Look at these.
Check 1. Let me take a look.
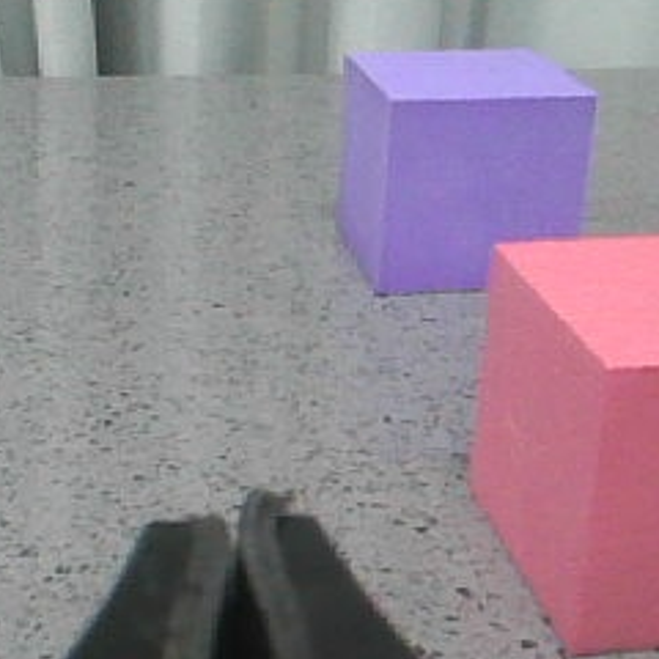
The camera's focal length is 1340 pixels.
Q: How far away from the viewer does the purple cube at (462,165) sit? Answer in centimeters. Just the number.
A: 38.5
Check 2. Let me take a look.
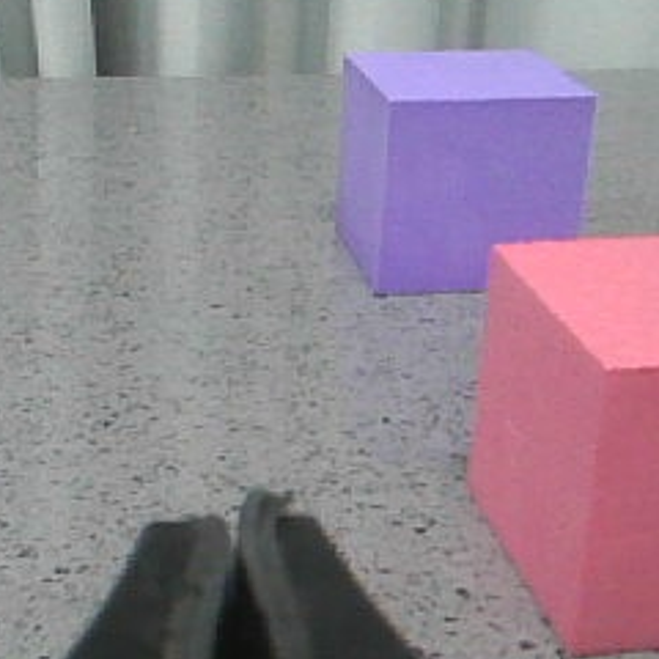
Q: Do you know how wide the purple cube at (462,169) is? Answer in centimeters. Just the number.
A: 7.7
